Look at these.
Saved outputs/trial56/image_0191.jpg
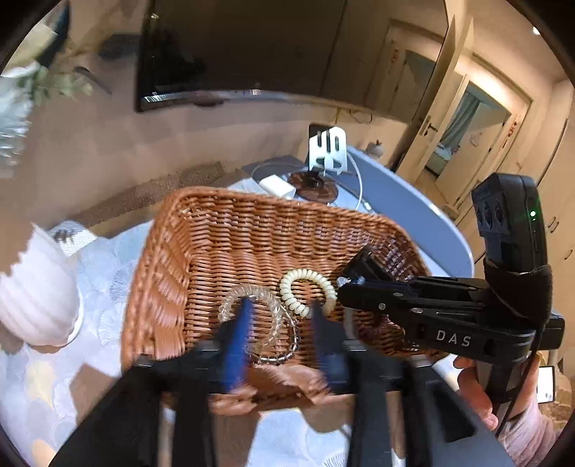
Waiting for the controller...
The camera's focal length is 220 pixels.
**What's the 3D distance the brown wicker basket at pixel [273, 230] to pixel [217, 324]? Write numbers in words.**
Twelve centimetres

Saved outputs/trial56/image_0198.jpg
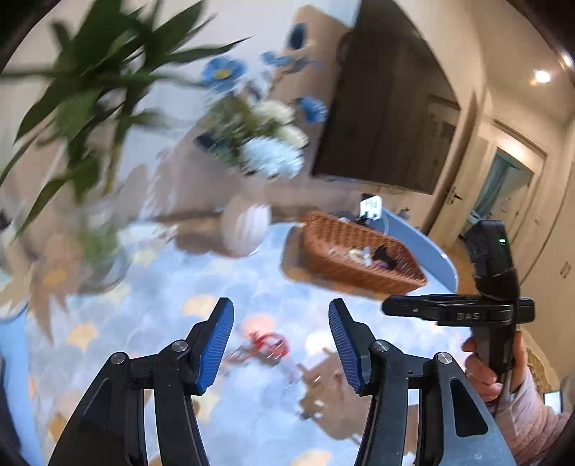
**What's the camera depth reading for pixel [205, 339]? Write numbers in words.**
Eight centimetres

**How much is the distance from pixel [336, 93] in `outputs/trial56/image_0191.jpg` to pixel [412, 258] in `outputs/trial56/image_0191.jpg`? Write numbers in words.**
Twenty-four centimetres

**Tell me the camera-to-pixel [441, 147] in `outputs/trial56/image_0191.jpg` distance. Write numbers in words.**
Three hundred fifty-two centimetres

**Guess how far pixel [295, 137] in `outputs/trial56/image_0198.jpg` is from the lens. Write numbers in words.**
Thirty-three centimetres

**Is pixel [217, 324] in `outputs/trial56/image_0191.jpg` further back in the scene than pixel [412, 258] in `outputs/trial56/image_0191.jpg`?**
Nope

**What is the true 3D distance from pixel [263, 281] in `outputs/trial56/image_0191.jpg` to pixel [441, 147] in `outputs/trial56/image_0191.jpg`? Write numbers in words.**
Five hundred twenty-one centimetres

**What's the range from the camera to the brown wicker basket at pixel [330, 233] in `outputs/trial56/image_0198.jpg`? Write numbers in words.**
Fifty-four centimetres

